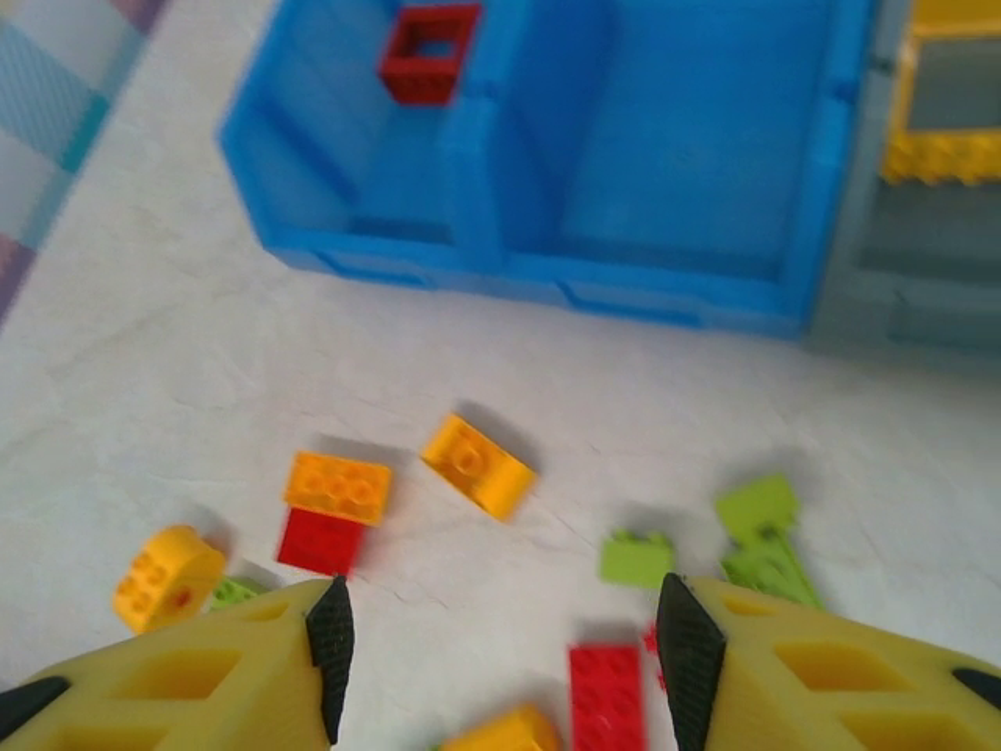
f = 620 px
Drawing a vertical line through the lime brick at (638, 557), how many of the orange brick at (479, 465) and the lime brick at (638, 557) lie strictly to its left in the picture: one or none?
one
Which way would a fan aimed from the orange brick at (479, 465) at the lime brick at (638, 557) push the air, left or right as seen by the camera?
right
